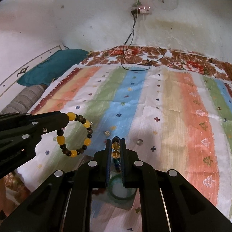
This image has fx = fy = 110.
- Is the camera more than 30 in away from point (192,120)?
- no
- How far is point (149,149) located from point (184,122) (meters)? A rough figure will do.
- roughly 0.17 m
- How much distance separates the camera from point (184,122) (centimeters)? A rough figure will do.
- The camera is 33 cm from point (184,122).
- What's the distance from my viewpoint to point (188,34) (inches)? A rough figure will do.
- 22 in, roughly.
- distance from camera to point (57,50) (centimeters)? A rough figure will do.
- Estimated at 97 cm.
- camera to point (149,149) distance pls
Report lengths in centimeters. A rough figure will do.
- Approximately 29 cm.
